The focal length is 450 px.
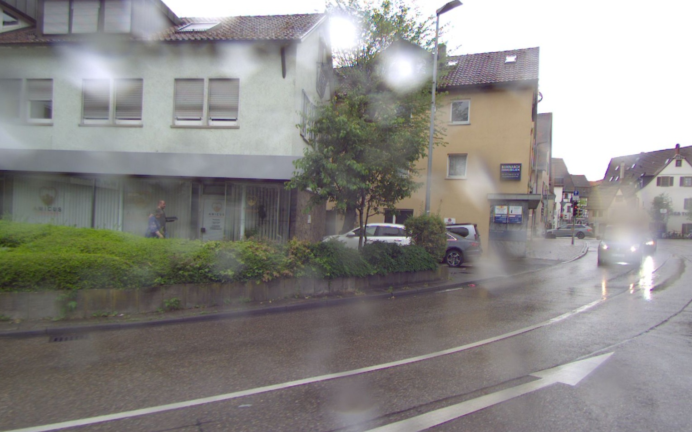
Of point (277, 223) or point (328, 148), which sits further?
point (277, 223)

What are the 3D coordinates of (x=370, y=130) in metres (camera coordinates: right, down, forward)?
(0.61, -2.06, 11.28)

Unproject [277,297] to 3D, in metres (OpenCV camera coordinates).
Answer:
(-1.40, 1.61, 9.00)

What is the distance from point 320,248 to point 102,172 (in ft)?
29.4

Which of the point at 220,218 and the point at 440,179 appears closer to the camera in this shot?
the point at 220,218

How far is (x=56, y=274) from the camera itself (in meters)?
6.99

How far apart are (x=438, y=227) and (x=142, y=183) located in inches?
376

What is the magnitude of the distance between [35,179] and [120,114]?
3773 mm

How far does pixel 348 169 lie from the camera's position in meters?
10.5

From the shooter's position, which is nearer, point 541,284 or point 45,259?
point 45,259

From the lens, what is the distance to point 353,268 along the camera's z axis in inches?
409

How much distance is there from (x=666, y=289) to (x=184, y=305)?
41.1 feet

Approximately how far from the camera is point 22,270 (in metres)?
6.76

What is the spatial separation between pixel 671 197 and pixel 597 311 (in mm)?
68435

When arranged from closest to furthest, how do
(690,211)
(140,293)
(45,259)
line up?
(45,259) → (140,293) → (690,211)

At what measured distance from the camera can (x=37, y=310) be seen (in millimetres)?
6810

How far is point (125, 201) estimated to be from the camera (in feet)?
47.3

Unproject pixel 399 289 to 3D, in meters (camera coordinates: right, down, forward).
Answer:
(1.35, 1.78, 11.29)

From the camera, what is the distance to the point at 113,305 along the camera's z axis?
7364 mm

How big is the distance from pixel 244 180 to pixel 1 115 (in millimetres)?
8795

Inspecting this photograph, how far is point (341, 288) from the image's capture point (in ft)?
33.0

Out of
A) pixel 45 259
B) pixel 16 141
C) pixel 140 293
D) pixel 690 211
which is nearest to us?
pixel 45 259

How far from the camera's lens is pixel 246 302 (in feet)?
27.7
